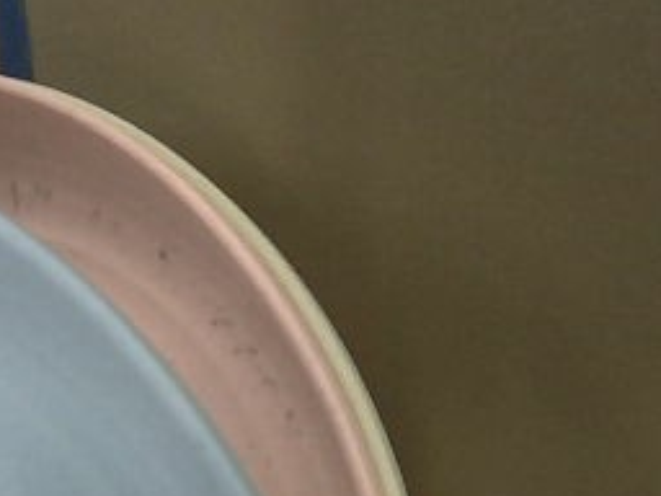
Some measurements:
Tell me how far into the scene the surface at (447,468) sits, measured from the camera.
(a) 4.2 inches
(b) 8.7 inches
b

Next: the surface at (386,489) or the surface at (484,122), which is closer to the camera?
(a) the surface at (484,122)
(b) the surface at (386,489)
b

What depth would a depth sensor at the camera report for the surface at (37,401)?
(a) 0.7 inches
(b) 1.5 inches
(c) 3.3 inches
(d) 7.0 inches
d

